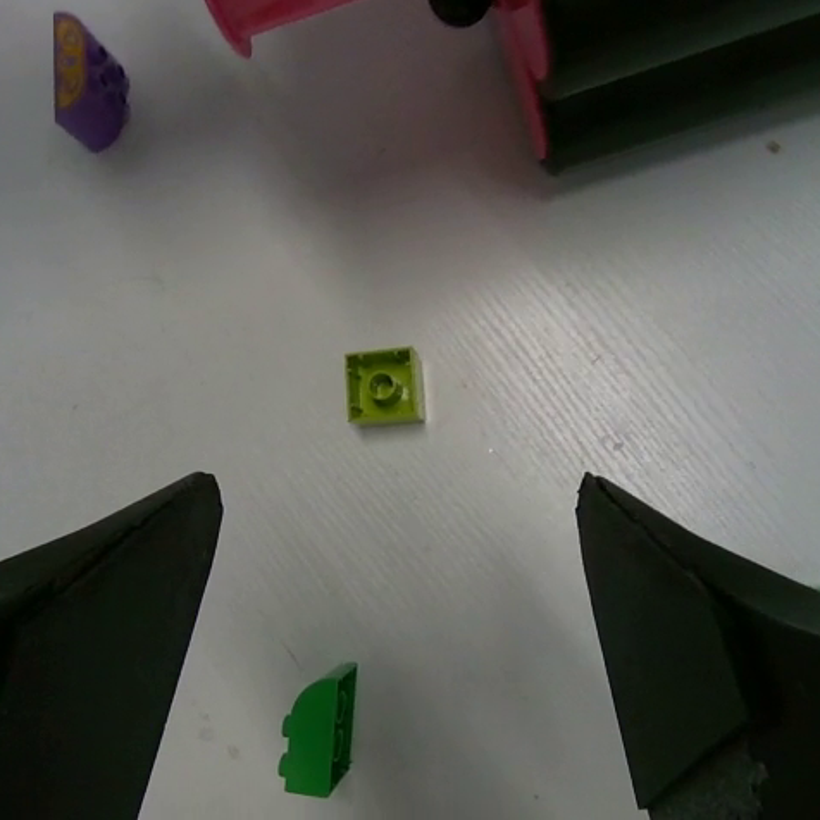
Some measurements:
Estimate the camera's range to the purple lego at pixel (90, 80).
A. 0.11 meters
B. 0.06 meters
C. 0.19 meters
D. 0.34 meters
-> D.
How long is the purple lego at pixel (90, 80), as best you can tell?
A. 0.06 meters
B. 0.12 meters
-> A.
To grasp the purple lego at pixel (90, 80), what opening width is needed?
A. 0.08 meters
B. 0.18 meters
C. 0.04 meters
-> C.
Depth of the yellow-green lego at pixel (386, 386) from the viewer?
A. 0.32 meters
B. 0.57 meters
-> A.
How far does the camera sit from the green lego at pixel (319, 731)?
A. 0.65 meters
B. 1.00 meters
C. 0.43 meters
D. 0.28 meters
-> D.
